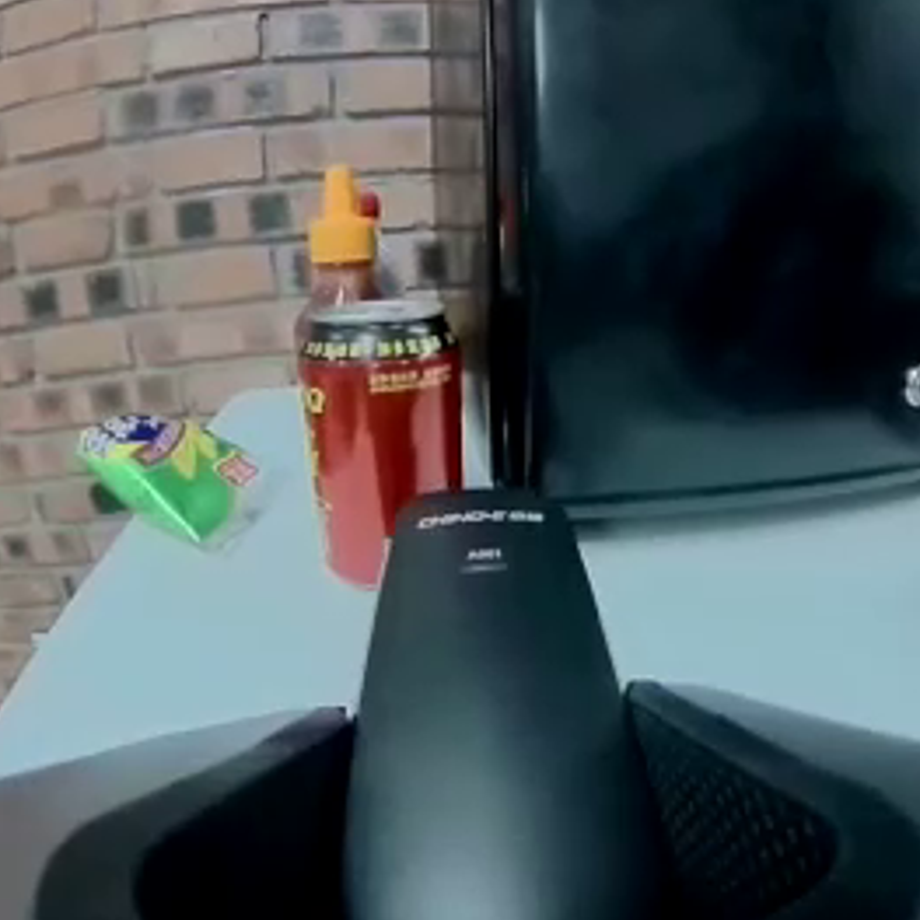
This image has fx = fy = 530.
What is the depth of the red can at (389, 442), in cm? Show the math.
True size ≈ 6.0 cm
Edge pixels: (309, 442), (460, 442)
Size in pixels = 460 - 309 = 151 px
Distance = focal length * true size / size in pixels = 530 * 6.0 / 151 = 21.1 cm
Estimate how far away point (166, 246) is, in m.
0.483
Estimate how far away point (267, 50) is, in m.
0.437
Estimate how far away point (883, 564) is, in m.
0.223
